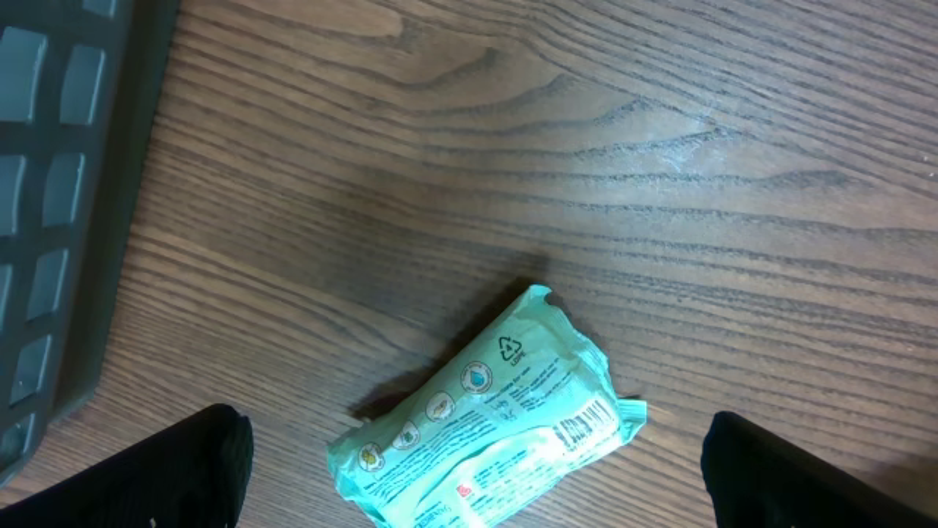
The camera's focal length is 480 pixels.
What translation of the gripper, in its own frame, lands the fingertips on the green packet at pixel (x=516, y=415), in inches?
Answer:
In the gripper's frame, the offset from the fingertips to the green packet at pixel (x=516, y=415) is 0.7 in right, 2.7 in down and 3.0 in forward.
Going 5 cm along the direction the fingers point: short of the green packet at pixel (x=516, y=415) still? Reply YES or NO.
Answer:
YES
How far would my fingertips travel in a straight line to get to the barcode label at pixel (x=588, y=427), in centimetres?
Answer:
About 11.8 cm from the barcode label at pixel (x=588, y=427).
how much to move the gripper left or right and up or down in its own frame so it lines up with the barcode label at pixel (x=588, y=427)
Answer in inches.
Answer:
To line the gripper up with the barcode label at pixel (x=588, y=427) in its own frame, it should move 1.9 in right and 2.9 in down.
